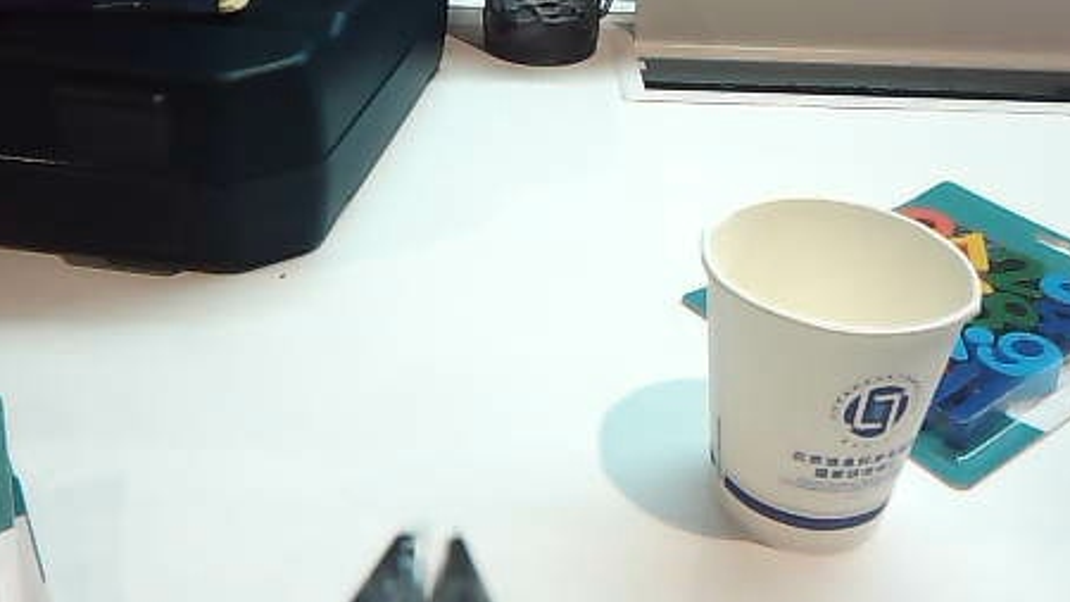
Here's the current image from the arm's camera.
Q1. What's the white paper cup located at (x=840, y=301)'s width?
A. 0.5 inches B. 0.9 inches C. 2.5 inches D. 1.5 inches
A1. C

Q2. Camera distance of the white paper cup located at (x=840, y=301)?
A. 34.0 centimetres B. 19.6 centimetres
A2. A

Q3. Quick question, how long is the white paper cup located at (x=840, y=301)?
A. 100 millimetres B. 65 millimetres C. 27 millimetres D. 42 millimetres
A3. A

